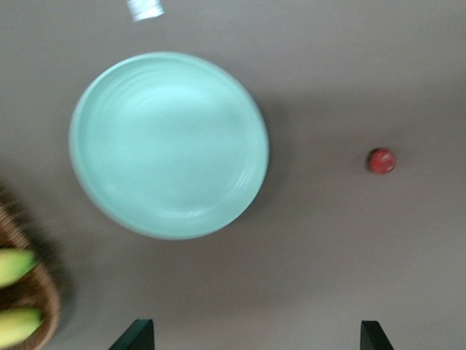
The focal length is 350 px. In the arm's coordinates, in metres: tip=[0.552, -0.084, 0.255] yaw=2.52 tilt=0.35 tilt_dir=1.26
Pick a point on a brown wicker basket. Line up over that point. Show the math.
Brown wicker basket: at (36, 290)
Where the gripper would land: (244, 161)
Error right in the image ≈ -0.257 m
Error up in the image ≈ -0.142 m
Image right, in the arm's axes = (cos(yaw), sin(yaw)) = (cos(2.52), sin(2.52)) = (-0.813, 0.582)
Image up, in the arm's axes = (-sin(yaw), cos(yaw)) = (-0.582, -0.813)
Move = error right × image right + error up × image up = -0.257 × (-0.813, 0.582) + (-0.142) × (-0.582, -0.813) = (0.292, -0.034) m
Goal = tip + move = (0.552, -0.084) + (0.292, -0.034) = (0.844, -0.118) m
Distance to move = √(0.292² + (-0.034)²) = 0.294 m
Already lined up (within 0.02 m)? 0.294 ≥ 0.02, so no
